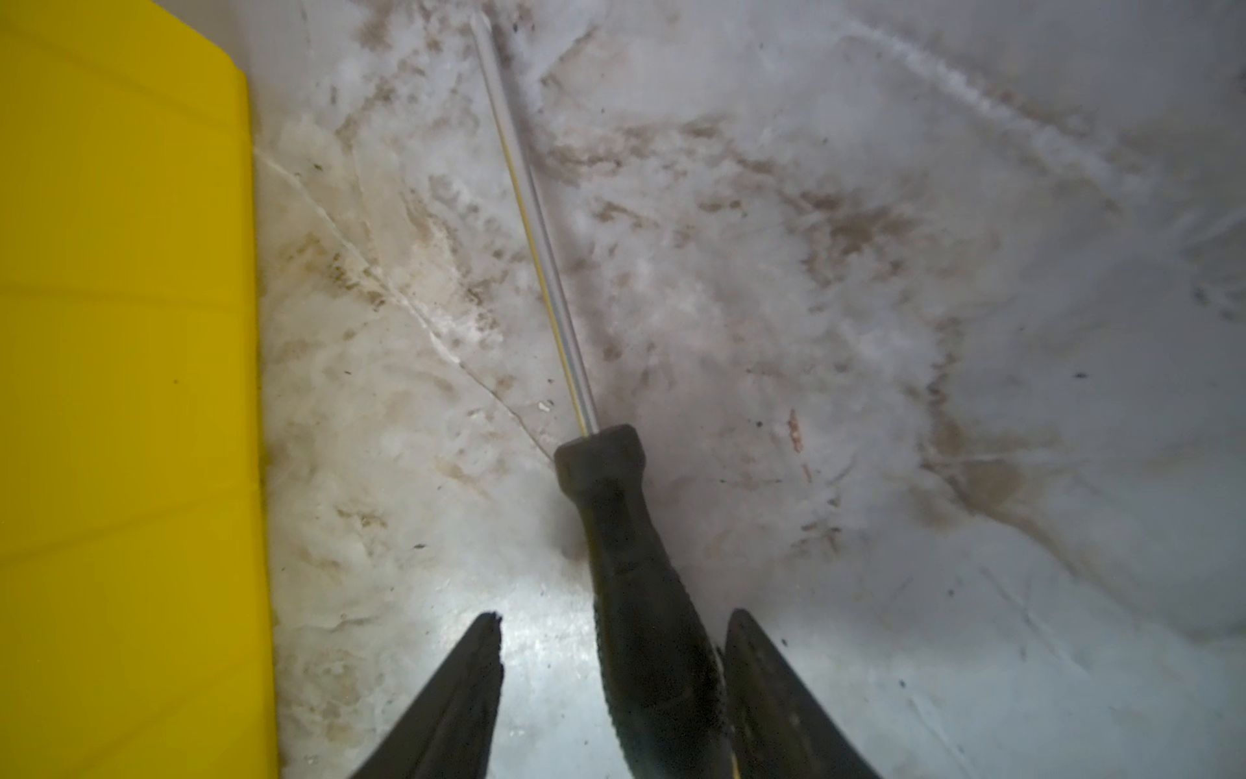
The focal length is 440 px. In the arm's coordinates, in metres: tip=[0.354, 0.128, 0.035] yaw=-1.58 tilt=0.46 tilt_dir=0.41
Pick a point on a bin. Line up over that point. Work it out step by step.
Bin: at (128, 350)
Spot straight below the gripper: (608, 633)
Offset right in the image ≈ -0.101 m
Offset up in the image ≈ 0.058 m
Image right, in the arm's axes = (cos(yaw), sin(yaw)) = (cos(-1.58), sin(-1.58)) = (-0.009, -1.000)
Image up, in the arm's axes = (-sin(yaw), cos(yaw)) = (1.000, -0.009)
Move = offset right × image right + offset up × image up = -0.101 × (-0.009, -1.000) + 0.058 × (1.000, -0.009) = (0.059, 0.100) m
Goal = tip + move = (0.354, 0.128) + (0.059, 0.100) = (0.413, 0.228) m
Length of the move = √(0.059² + 0.100²) = 0.116 m
Lined up before the move (within 0.02 m)? 0.116 ≥ 0.02, so no
